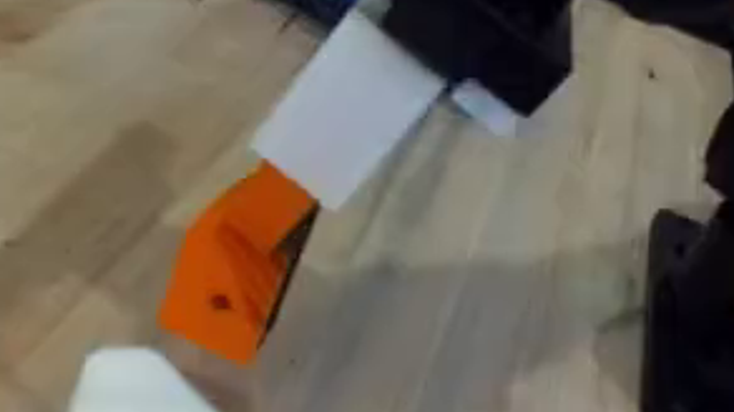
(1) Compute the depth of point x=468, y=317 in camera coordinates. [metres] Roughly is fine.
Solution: approx. 0.45 m
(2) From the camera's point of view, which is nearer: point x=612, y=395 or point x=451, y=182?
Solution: point x=612, y=395
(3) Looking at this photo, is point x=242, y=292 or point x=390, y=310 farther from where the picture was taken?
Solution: point x=390, y=310
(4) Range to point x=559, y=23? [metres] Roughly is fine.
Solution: approx. 0.25 m
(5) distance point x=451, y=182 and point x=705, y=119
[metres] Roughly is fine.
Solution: approx. 0.31 m
